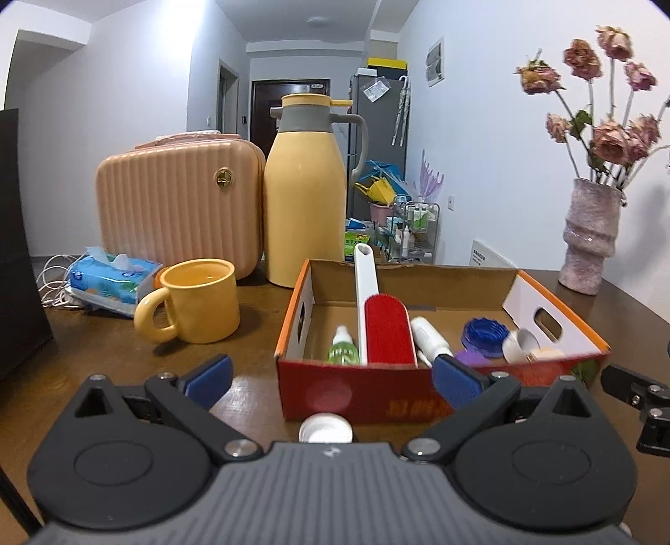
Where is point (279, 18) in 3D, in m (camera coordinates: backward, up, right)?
(-2.750, 3.152, -0.659)

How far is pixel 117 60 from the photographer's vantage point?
6.166 ft

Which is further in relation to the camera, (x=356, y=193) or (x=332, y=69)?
(x=332, y=69)

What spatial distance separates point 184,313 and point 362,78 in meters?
3.028

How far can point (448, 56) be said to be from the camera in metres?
1.620

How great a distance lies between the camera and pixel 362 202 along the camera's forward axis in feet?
9.947

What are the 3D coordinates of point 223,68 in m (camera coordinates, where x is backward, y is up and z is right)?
(-2.884, 2.468, -1.289)

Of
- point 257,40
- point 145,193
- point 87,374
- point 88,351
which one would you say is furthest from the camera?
point 257,40

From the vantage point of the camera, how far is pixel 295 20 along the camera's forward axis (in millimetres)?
2853

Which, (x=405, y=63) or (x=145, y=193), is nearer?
(x=145, y=193)

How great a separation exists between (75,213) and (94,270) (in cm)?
321.6

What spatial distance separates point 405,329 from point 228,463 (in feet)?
0.919

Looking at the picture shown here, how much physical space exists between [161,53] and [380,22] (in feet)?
7.600

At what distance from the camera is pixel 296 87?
4.029 metres

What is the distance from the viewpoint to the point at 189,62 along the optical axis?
201.0 cm

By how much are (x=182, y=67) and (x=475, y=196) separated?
100.10 inches

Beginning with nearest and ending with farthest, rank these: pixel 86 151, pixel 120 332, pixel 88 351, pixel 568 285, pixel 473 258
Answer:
1. pixel 88 351
2. pixel 120 332
3. pixel 568 285
4. pixel 473 258
5. pixel 86 151

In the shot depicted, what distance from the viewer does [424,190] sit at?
2.350 m

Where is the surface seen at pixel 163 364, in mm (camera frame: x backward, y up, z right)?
(-309, -95, -193)

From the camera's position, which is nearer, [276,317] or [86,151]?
[276,317]

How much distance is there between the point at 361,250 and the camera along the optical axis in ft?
1.441

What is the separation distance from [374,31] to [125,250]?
386.2cm

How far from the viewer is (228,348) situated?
349 mm
